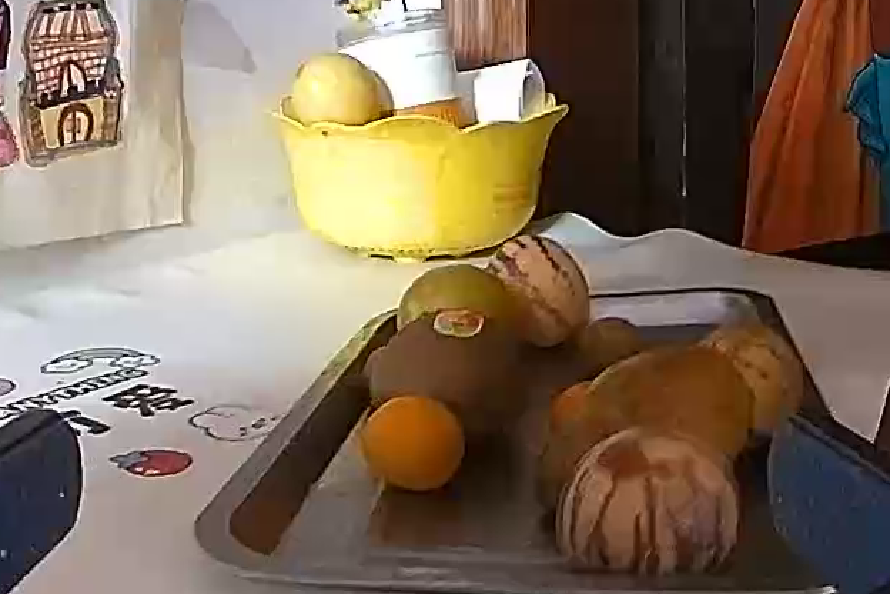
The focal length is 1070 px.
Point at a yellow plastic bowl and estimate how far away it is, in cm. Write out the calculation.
Pixel: (415, 187)
Edges: (293, 181), (539, 176)
Apparent span = √((539 − 293)² + (181 − 176)²) = 246 px
Actual span ≈ 16.8 cm
Distance = focal length × actual span ÷ apparent span = 1070 × 16.8 ÷ 246 = 73.1 cm
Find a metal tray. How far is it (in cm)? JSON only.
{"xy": [305, 510], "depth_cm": 35.0}
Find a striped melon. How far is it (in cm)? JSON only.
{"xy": [645, 503], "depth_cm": 27.2}
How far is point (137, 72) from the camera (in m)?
0.700
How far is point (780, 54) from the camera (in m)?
1.093
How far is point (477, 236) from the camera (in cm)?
72.0
